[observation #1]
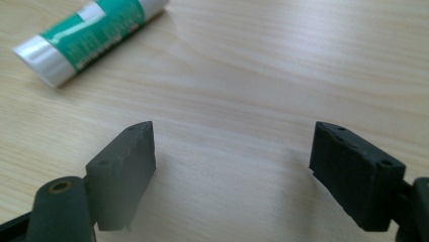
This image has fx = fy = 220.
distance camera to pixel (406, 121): 125 millimeters
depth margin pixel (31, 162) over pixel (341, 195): 31 millimeters
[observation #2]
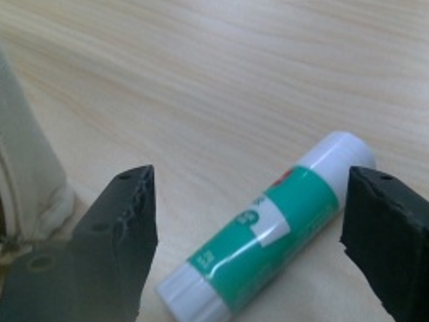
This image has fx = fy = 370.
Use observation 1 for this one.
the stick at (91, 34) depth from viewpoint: 124 millimeters
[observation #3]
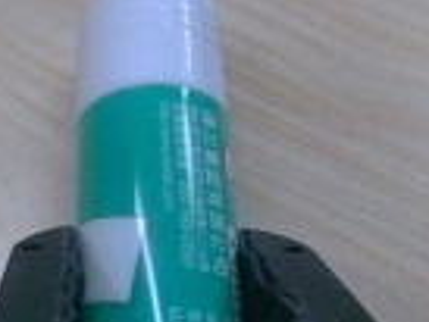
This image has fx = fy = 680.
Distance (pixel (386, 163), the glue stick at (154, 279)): 66 millimeters
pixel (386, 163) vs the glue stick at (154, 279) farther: pixel (386, 163)
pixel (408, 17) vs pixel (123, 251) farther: pixel (408, 17)
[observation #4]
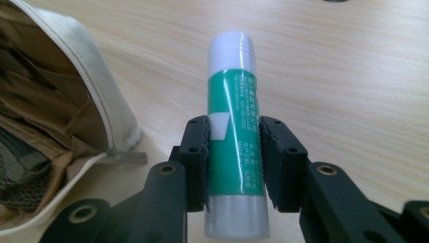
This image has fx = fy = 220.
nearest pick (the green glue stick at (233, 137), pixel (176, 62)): the green glue stick at (233, 137)
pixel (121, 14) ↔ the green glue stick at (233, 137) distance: 320 millimeters
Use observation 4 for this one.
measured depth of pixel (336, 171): 68 millimeters
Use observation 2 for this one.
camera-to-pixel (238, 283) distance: 121 millimeters
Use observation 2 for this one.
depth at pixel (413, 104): 190 millimeters
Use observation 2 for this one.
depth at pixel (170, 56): 220 millimeters
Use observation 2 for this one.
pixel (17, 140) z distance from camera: 120 millimeters
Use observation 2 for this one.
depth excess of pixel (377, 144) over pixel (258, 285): 50 millimeters
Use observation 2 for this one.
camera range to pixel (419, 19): 230 millimeters
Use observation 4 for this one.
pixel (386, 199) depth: 147 millimeters
